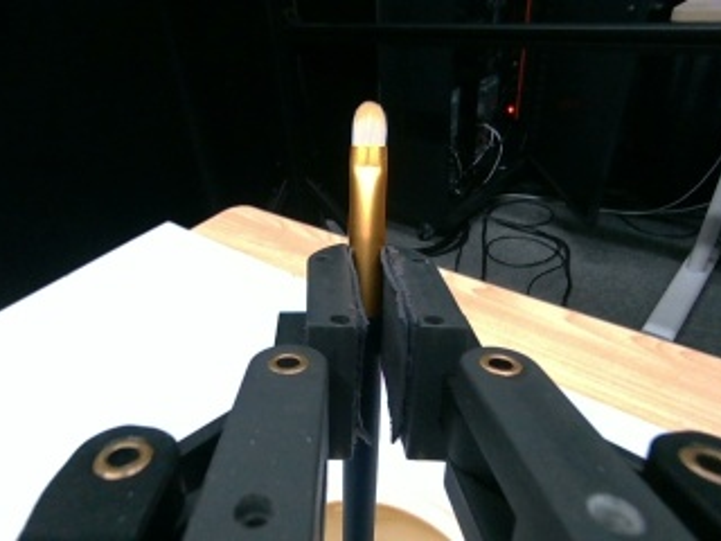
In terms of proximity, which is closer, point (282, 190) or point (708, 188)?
point (282, 190)

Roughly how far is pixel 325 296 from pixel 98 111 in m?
1.034

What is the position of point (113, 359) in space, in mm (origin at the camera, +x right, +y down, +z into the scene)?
(-186, 67, 356)

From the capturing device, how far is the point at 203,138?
1.171m

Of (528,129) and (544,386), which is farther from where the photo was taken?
(528,129)

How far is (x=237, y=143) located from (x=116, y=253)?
0.852 metres

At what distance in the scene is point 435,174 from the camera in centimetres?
156.9

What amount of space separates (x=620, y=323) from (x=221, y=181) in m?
1.130

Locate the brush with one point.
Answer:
(368, 181)

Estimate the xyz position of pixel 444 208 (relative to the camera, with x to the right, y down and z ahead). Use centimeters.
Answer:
(27.1, -20.2, 162.1)

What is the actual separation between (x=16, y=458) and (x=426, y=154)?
1.402 metres

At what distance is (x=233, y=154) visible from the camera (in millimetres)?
1263

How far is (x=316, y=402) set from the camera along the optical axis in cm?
6.3

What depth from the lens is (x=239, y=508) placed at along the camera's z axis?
0.047 meters

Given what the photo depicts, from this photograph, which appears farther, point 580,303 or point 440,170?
point 440,170

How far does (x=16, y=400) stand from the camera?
1.080 feet

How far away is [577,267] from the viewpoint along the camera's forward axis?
158.7 centimetres

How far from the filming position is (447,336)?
7.6 cm
